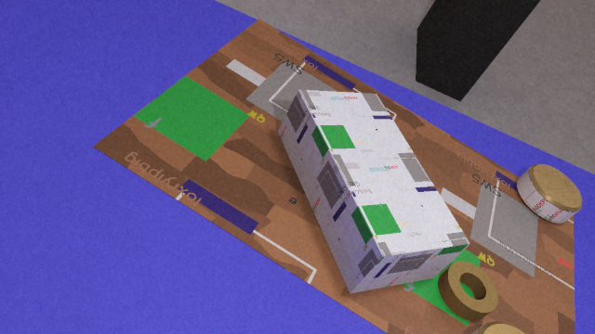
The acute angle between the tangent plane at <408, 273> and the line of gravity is 0°.
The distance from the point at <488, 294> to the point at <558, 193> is 24 centimetres.
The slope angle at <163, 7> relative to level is 0°.
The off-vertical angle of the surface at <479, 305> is 90°.
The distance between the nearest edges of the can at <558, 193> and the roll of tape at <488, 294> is 19 centimetres.
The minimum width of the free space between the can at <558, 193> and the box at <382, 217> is 22 centimetres.
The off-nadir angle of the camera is 48°.
